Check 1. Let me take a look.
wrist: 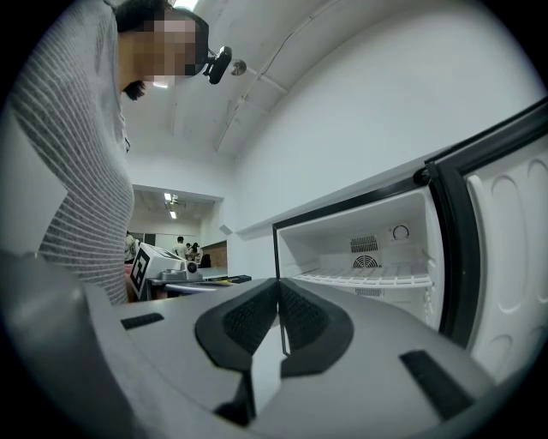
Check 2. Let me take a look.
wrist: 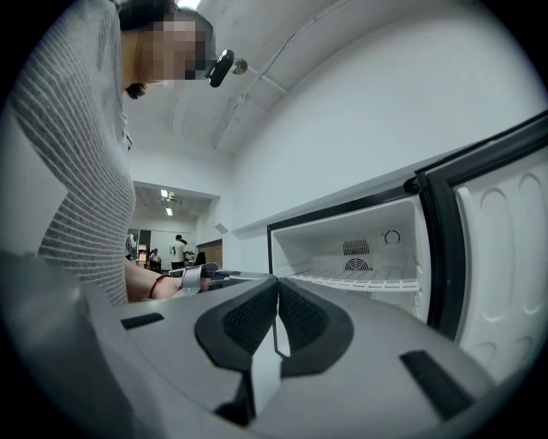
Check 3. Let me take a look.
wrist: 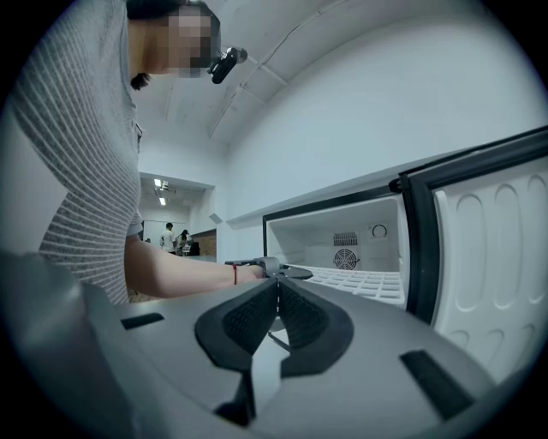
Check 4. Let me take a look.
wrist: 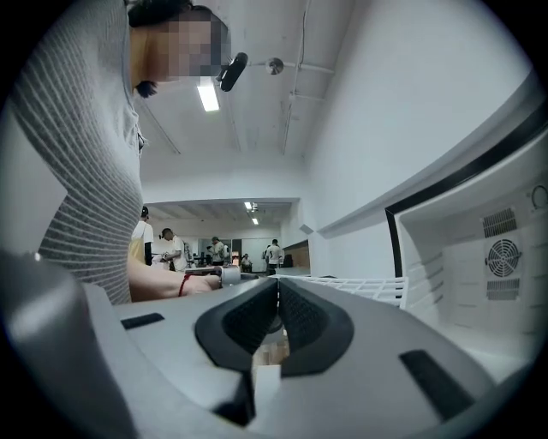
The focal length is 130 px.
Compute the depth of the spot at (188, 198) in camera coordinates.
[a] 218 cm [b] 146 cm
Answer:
a
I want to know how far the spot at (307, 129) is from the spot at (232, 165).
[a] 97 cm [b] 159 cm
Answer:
b
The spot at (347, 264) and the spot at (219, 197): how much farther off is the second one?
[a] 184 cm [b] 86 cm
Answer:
b
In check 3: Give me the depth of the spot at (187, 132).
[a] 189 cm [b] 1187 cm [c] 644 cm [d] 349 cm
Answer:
a
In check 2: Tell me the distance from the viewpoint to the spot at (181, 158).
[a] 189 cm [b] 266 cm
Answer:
a
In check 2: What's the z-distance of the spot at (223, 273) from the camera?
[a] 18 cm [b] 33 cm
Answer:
a
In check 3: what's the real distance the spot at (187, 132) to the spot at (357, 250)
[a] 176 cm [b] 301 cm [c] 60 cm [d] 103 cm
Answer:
b
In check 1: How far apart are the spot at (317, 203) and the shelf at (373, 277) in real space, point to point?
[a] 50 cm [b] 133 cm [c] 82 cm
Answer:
c
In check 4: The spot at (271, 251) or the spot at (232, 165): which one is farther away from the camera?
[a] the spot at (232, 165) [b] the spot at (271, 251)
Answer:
b
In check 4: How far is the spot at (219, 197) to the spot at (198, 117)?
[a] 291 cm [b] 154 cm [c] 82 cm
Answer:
b
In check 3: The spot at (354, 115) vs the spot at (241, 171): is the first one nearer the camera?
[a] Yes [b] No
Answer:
a
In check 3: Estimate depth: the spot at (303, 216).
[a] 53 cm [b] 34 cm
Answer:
b
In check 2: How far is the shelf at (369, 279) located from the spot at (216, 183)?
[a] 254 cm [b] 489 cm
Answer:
a
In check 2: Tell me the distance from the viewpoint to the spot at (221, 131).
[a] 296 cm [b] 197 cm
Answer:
b
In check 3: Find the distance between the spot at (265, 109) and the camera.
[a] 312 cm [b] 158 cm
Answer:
b
